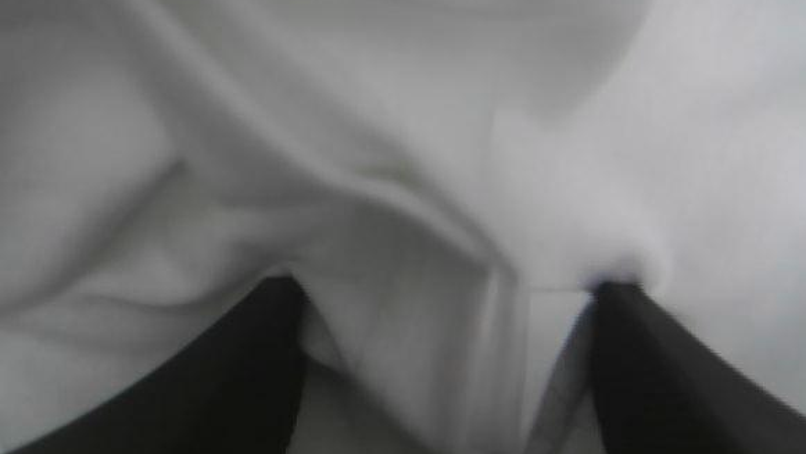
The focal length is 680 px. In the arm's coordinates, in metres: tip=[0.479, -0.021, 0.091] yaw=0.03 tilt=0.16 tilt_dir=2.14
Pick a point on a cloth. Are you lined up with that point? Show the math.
Cloth: pixel (590, 67)
Going straight down, the gripper lands at: (450, 329)
Offset right in the picture ≈ 0.022 m
Offset up in the picture ≈ 0.046 m
Picture right, in the arm's axes = (cos(yaw), sin(yaw)) = (cos(0.03), sin(0.03)) = (1.000, 0.030)
Picture up, in the arm's axes = (-sin(yaw), cos(yaw)) = (-0.030, 1.000)
Move = offset right × picture right + offset up × picture up = 0.022 × (1.000, 0.030) + 0.046 × (-0.030, 1.000) = (0.021, 0.047) m
Target = tip + move = (0.479, -0.021) + (0.021, 0.047) = (0.500, 0.026) m
Distance to move = √(0.021² + 0.047²) = 0.051 m
Lined up (within 0.02 m)? 0.051 ≥ 0.02, so no
